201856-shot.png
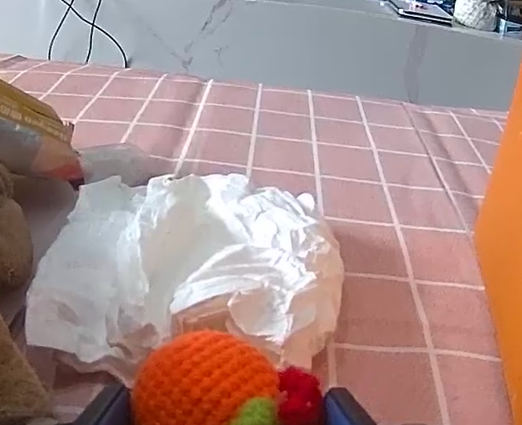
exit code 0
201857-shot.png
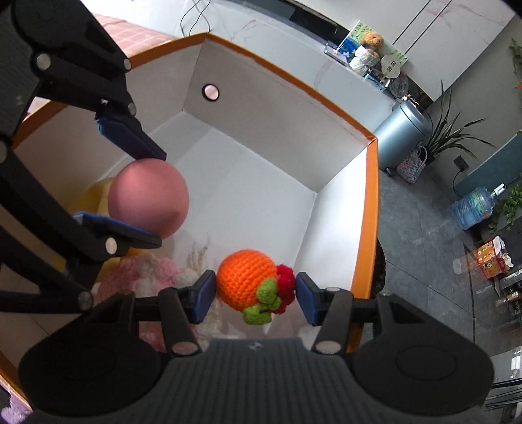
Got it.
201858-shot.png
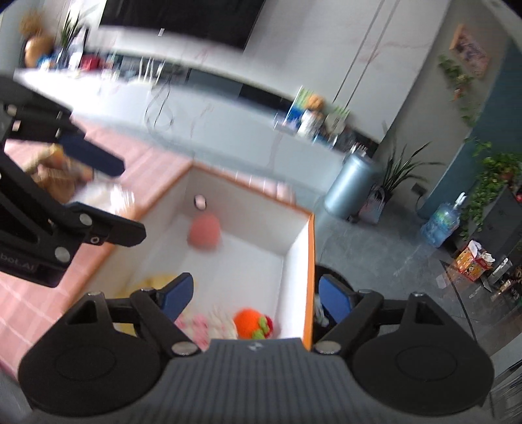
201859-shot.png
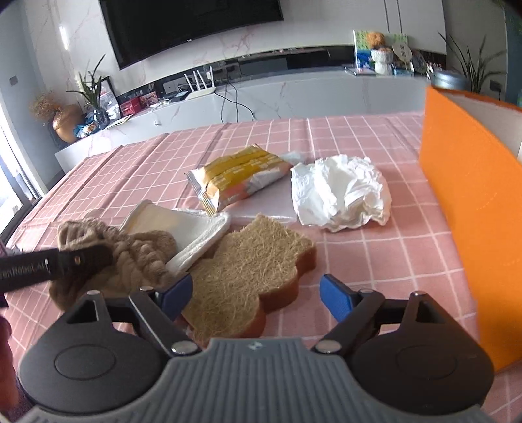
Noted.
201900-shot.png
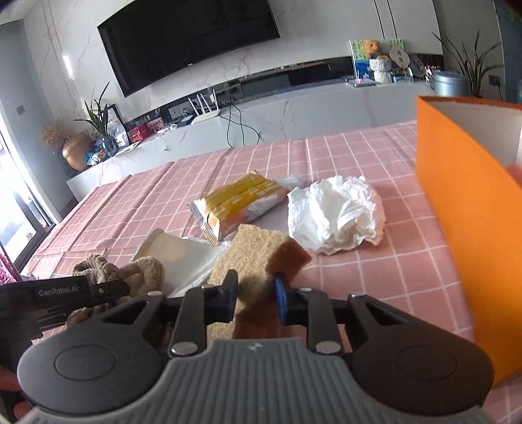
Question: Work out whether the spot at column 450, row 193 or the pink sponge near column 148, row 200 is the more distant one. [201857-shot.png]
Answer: The spot at column 450, row 193

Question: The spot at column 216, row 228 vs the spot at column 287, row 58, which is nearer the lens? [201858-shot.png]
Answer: The spot at column 216, row 228

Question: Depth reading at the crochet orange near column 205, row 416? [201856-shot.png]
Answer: 12.7 cm

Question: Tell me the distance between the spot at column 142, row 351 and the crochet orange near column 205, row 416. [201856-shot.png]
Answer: 5.8 cm

